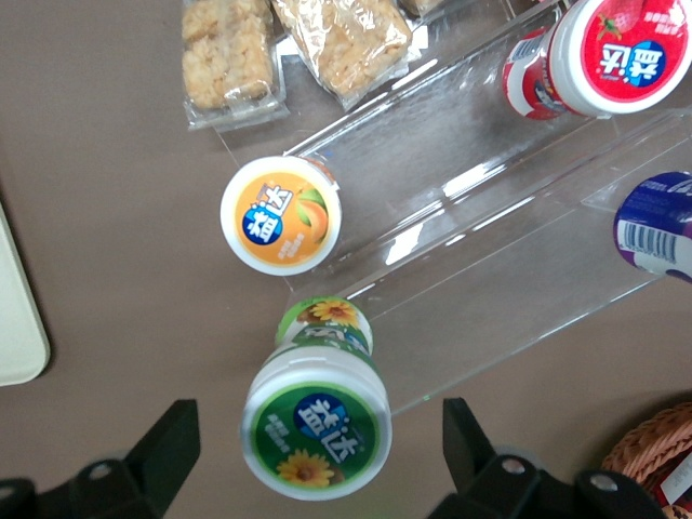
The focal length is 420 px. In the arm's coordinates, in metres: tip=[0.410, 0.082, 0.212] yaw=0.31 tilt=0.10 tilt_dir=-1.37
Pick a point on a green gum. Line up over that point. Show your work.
Green gum: pixel (317, 430)
Spot straight below the gripper: (324, 403)
Error right in the picture ≈ -0.002 m
Error up in the picture ≈ -0.004 m
Picture right, in the arm's axes = (cos(yaw), sin(yaw)) = (cos(0.31), sin(0.31)) = (0.952, 0.305)
Picture up, in the arm's axes = (-sin(yaw), cos(yaw)) = (-0.305, 0.952)
Move = error right × picture right + error up × picture up = -0.002 × (0.952, 0.305) + (-0.004) × (-0.305, 0.952) = (-0.001, -0.004) m
Goal = tip + move = (0.410, 0.082) + (-0.001, -0.004) = (0.409, 0.078) m
Length of the move = √((-0.001)² + (-0.004)²) = 0.004 m
Lined up before the move (within 0.02 m)? 0.004 < 0.02, so yes
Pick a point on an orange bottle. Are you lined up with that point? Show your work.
Orange bottle: pixel (282, 214)
Spot straight below the gripper: (324, 403)
Error right in the picture ≈ -0.020 m
Error up in the picture ≈ 0.065 m
Picture right, in the arm's axes = (cos(yaw), sin(yaw)) = (cos(0.31), sin(0.31)) = (0.952, 0.305)
Picture up, in the arm's axes = (-sin(yaw), cos(yaw)) = (-0.305, 0.952)
Move = error right × picture right + error up × picture up = -0.020 × (0.952, 0.305) + 0.065 × (-0.305, 0.952) = (-0.039, 0.056) m
Goal = tip + move = (0.410, 0.082) + (-0.039, 0.056) = (0.371, 0.138) m
Length of the move = √((-0.039)² + 0.056²) = 0.068 m
Lined up (within 0.02 m)? 0.068 ≥ 0.02, so no
